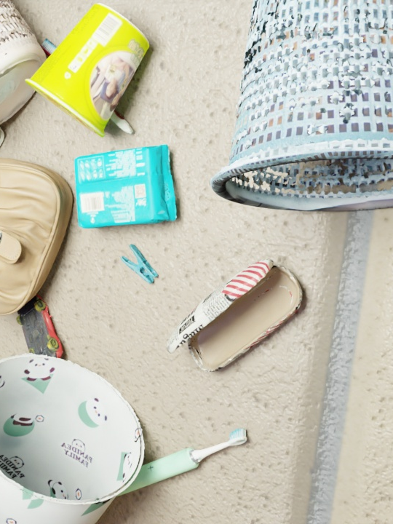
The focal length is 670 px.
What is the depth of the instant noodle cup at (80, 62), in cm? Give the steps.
Opposite edges: (129, 20), (64, 110)
Real span ≈ 13.1 cm
Span in pixels = sqrt((129 - 64)^2 + (110 - 20)^2) = 111 px
Distance from the camera = focal length * real span / span in pixels = 670 * 13.1 / 111 = 79.1 cm
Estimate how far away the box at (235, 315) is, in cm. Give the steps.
Opposite edges: (169, 352), (280, 266)
Real span ≈ 15.7 cm
Span in pixels = sqrt((280 - 169)^2 + (352 - 266)^2) = 140 px
Distance from the camera = focal length * real span / span in pixels = 670 * 15.7 / 140 = 75.1 cm
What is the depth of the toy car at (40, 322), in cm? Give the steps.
Opposite edges: (37, 295), (61, 357)
Real span ≈ 9.4 cm
Span in pixels = sqrt((61 - 37)^2 + (357 - 295)^2) = 66 px
Distance from the camera = focal length * real span / span in pixels = 670 * 9.4 / 66 = 95.4 cm
